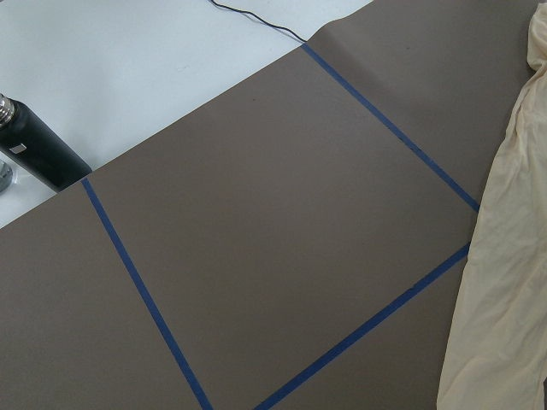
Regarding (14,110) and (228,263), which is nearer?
(228,263)

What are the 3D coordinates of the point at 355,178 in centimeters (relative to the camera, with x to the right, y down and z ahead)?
(11.0, -3.8, 53.7)

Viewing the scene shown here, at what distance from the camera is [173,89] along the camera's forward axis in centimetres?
77.3

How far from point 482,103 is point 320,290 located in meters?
0.355

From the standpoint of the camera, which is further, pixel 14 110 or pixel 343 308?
pixel 14 110

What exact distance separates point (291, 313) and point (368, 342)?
9.3cm

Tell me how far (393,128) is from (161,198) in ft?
1.120

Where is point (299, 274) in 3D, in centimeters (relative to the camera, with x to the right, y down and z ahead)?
(3.2, 8.3, 49.1)

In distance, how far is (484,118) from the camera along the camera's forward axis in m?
0.554

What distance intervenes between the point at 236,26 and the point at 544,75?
0.566 m

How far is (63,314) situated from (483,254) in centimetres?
52.3

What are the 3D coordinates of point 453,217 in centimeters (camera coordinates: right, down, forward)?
(22.5, 1.3, 49.9)

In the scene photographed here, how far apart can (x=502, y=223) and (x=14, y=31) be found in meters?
1.049

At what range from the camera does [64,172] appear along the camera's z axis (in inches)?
24.78

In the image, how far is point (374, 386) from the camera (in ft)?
1.413

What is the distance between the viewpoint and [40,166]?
59.6cm

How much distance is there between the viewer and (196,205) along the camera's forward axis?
54.8 centimetres

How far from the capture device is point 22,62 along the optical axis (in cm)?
85.0

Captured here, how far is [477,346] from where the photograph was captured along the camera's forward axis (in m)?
0.432

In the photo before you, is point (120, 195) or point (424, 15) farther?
point (424, 15)

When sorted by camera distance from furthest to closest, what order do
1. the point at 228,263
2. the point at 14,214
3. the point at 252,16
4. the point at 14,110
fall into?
the point at 252,16, the point at 14,214, the point at 14,110, the point at 228,263

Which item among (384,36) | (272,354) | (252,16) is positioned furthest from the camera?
(252,16)

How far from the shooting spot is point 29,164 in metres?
0.585
